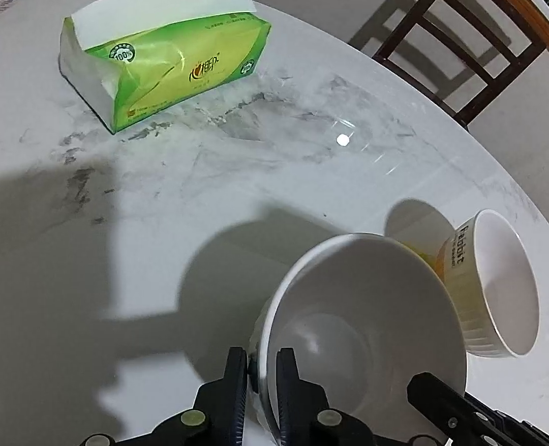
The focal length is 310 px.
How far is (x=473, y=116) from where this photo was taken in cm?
77.6

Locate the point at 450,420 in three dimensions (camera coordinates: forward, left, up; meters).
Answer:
(0.103, -0.082, -0.084)

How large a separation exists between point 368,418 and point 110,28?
27.1cm

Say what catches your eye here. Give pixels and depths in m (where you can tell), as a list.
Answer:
- green tissue pack [169, 69]: 0.171 m
- dark wooden chair [448, 49]
- white marble counter [11, 217]: 0.137 m

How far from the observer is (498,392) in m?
0.214

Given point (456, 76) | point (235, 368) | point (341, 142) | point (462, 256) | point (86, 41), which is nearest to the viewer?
point (235, 368)

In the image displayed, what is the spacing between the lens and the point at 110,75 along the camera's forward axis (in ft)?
0.498

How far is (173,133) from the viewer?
0.660ft

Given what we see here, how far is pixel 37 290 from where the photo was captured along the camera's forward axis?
12.7 cm

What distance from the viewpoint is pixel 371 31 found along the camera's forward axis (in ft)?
2.620

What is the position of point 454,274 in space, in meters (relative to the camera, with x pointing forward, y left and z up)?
(0.181, -0.120, -0.030)

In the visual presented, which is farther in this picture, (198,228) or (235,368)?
(198,228)

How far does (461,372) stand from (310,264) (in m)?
0.100

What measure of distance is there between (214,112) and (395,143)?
0.591 feet

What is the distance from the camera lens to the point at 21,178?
149 millimetres

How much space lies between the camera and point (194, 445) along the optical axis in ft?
0.203

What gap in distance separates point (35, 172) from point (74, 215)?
4.7 centimetres

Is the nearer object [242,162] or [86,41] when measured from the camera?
[86,41]
